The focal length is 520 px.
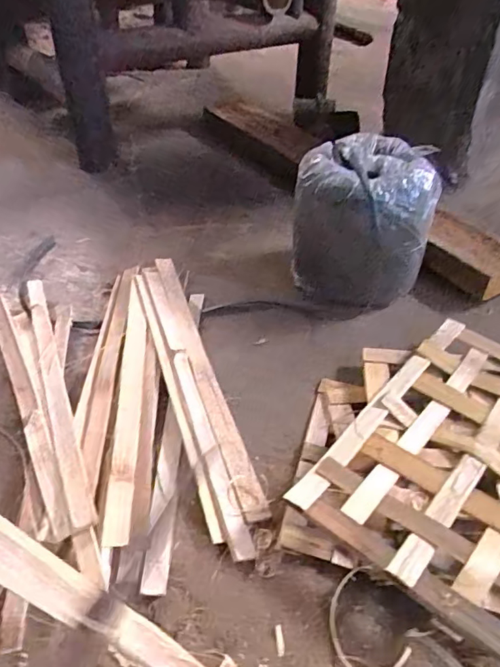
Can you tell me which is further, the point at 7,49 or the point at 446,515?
the point at 7,49

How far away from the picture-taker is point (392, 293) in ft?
2.280

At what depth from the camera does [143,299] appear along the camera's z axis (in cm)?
70.3

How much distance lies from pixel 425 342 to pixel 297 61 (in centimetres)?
107.7

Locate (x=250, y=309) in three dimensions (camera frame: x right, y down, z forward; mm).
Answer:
(0, -34, 727)

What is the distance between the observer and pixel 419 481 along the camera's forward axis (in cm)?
48.0

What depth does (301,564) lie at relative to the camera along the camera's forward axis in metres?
0.461

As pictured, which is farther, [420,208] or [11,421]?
[420,208]

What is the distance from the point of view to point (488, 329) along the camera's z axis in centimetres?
69.8

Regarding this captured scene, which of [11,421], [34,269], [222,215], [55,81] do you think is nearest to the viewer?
[11,421]

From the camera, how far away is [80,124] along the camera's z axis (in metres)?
1.210

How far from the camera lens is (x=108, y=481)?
1.609 ft

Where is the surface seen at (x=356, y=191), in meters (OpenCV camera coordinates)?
(0.132, -0.175, 0.638)

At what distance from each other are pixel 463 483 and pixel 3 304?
62.4 centimetres

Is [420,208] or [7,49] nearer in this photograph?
[420,208]

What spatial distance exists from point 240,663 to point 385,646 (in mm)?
116

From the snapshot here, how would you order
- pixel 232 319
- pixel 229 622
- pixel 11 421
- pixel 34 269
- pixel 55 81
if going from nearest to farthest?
pixel 229 622 < pixel 11 421 < pixel 232 319 < pixel 34 269 < pixel 55 81

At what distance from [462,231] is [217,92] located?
3.782ft

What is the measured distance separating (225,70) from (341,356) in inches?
52.54

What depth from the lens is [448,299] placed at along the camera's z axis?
0.740m

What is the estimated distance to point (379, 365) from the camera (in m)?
0.614

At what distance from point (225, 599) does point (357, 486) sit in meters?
0.152

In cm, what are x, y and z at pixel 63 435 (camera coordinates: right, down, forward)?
(-19.2, 10.4, 53.2)
